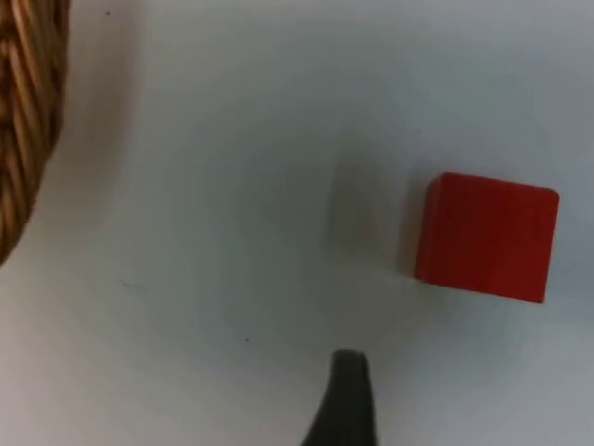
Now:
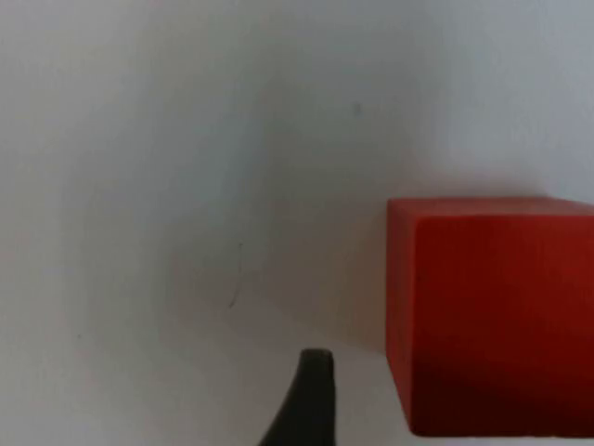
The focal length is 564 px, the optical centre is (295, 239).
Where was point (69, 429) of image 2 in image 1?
[209, 290]
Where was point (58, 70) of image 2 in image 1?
[251, 81]
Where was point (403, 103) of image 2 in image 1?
[444, 130]
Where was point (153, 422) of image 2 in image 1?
[261, 294]
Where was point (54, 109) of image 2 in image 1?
[243, 102]
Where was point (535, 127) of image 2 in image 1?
[520, 156]
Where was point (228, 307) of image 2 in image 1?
[320, 232]
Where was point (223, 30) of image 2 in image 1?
[348, 74]
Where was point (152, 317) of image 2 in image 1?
[274, 230]
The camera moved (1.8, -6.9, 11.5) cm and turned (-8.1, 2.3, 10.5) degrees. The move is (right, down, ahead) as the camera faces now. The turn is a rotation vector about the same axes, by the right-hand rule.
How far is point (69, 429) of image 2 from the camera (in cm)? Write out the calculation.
In image 1: (209, 290)
Lens distortion: small
Corrected for the turn = (209, 290) rotated by (8.1, -2.3, -10.5) degrees = (190, 228)
Disparity in y = 228 - 429 = -201 px
Pixels from centre = 228 - 239 = -11 px
Depth = (focal length * move down - pixels from centre * move ahead) / disparity = (564 * (-6.9) - (-11) * 11.5) / (-201) = (-3891.6 - (-126.5)) / (-201) = -3765.1 / (-201) = 18.7 cm
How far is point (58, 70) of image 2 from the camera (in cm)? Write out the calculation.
In image 1: (251, 81)
Lens distortion: small
Corrected for the turn = (251, 81) rotated by (8.1, -2.3, -10.5) degrees = (188, 4)
Disparity in x = 188 - 58 = 130 px
Pixels from centre = 188 - 295 = -107 px
Depth = (focal length * move right - pixels from centre * move ahead) / disparity = (564 * 1.8 - (-107) * 11.5) / 130 = (1015.2 - (-1230.5)) / 130 = 2245.7 / 130 = 17.3 cm
